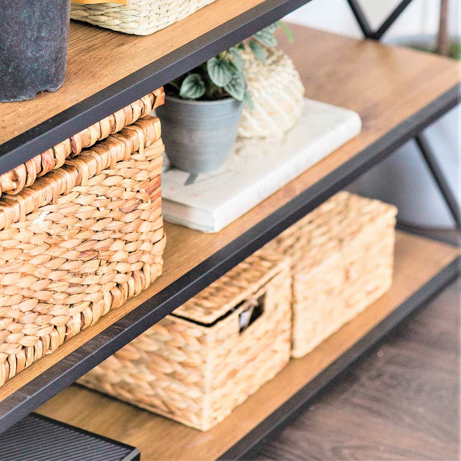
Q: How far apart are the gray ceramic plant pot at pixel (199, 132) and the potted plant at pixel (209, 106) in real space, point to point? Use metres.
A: About 0.04 meters
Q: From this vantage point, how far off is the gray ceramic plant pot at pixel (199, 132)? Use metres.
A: About 1.54 meters
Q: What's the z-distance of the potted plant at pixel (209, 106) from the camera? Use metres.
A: About 1.52 meters
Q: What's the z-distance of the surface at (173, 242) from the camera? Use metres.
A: About 1.51 meters
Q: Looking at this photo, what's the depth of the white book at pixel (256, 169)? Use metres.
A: About 1.60 meters
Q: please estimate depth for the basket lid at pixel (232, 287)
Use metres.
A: About 1.65 meters
